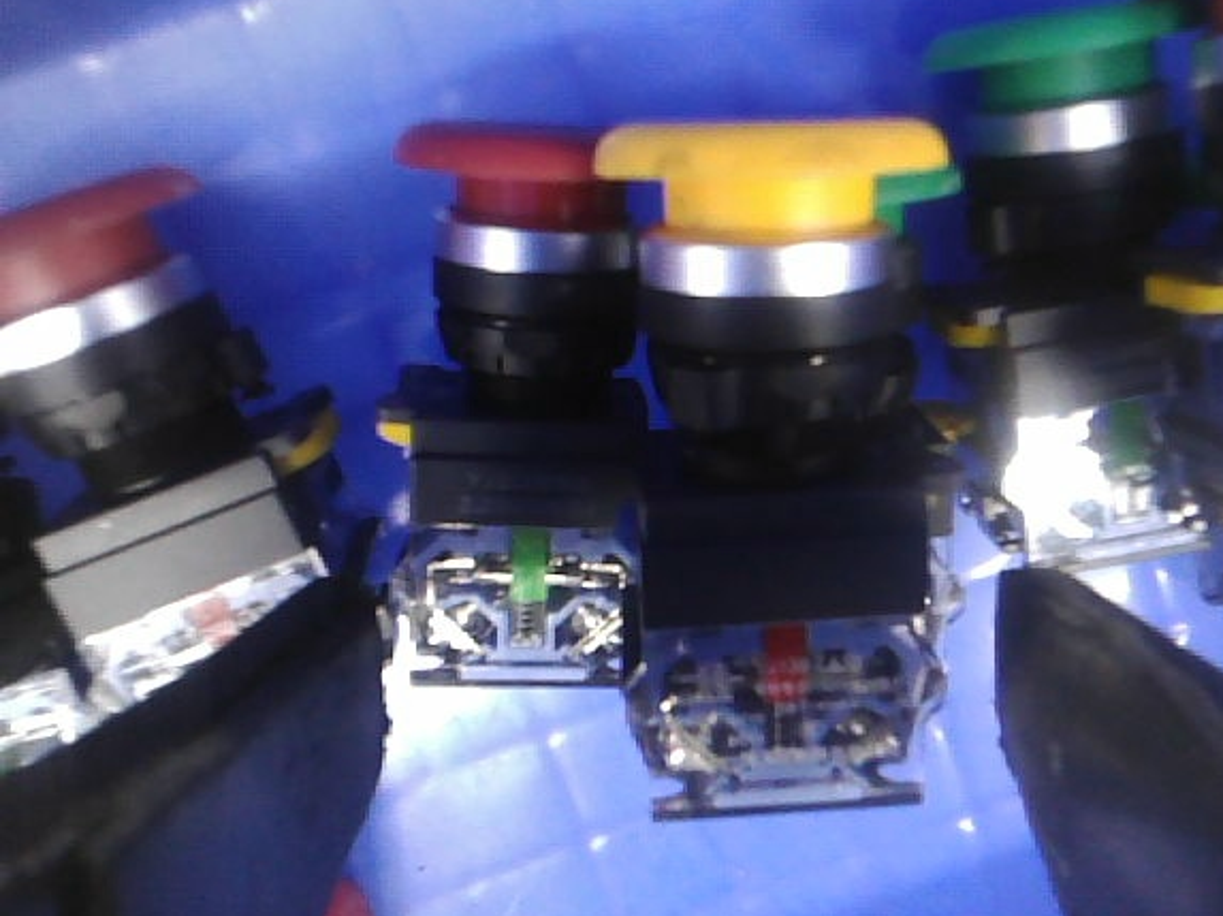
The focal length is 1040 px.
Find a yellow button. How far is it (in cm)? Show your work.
Position in the image: (741, 182)
Endpoints: (771, 123), (774, 241)
Apparent span = √((774 - 771)² + (241 - 123)²) = 118 px
Real span ≈ 1.2 cm
Depth = focal length × real span / apparent span = 1040 × 1.2 / 118 = 10.6 cm
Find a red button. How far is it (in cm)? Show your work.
Position in the image: (523, 178)
Endpoints: (509, 225), (514, 127)
Apparent span = √((514 - 509)² + (225 - 127)²) = 98 px
Real span ≈ 1.3 cm
Depth = focal length × real span / apparent span = 1040 × 1.3 / 98 = 13.8 cm
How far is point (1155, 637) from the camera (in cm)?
8.8
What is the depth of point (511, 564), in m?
0.15
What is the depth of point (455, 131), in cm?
13.7
